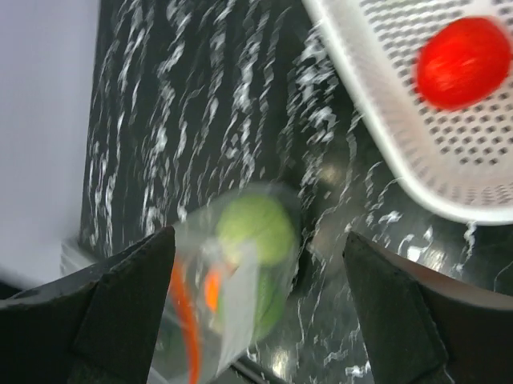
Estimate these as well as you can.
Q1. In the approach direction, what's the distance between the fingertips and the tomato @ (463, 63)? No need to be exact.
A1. 7 in.

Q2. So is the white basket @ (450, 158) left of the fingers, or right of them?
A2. Right.

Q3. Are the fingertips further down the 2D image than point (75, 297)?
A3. No.

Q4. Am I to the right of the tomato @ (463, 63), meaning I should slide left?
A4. No.

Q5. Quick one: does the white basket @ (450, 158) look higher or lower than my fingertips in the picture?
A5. Higher.

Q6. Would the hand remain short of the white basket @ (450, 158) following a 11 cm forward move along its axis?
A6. Yes.

